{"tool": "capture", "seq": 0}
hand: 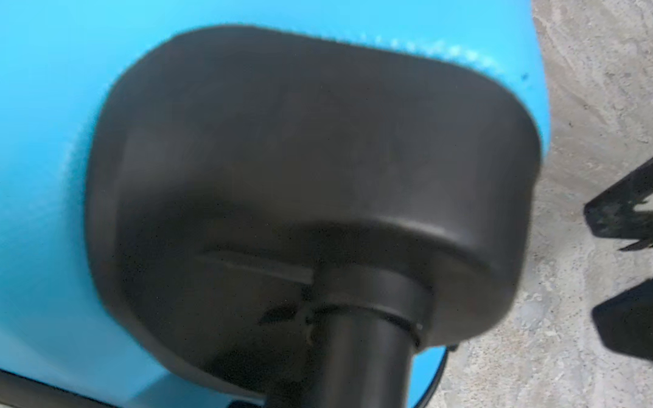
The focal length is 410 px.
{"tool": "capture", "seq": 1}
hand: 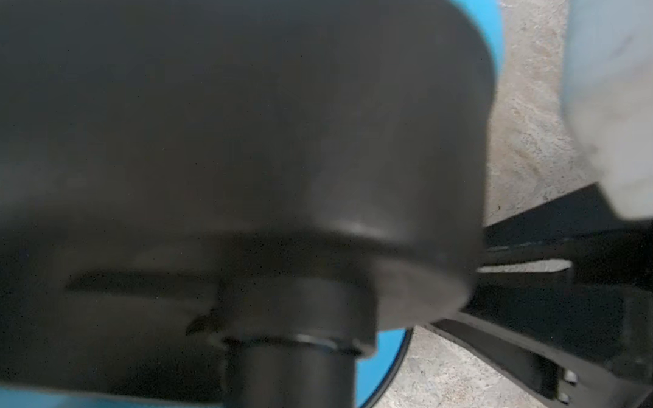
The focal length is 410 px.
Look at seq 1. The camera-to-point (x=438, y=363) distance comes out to 243 millimetres.
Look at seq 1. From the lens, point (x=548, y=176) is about 295 millimetres away.
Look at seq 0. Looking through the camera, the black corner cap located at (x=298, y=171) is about 62 millimetres away.
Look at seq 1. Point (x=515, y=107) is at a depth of 312 millimetres.
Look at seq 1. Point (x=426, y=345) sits 247 millimetres from the camera.
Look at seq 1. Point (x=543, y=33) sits 336 millimetres from the camera.
